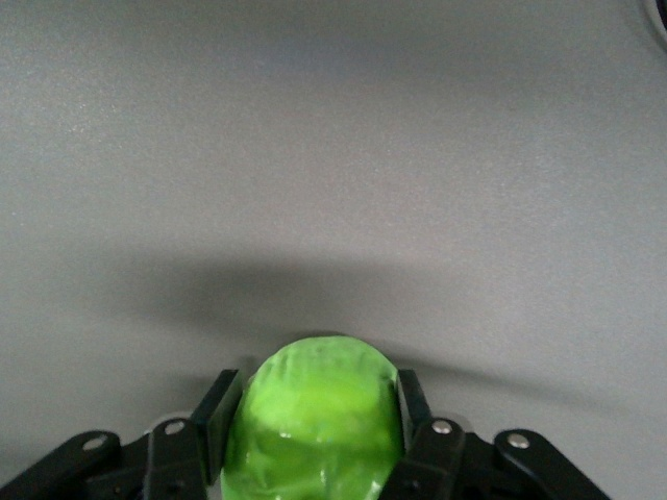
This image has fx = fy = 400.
Please tell me the depth of the apple at (318, 410) as seen from the camera. Answer in millimeters.
=> about 121 millimeters
Depth estimate for the point at (199, 90), please. Answer in millimeters.
=> about 170 millimeters
Between the apple at (318, 410) and the point at (538, 300), how far is it (millimeters)?
=> about 106 millimeters
How far off is the point at (199, 90) from the point at (9, 316) (millimeters)?
=> about 134 millimeters
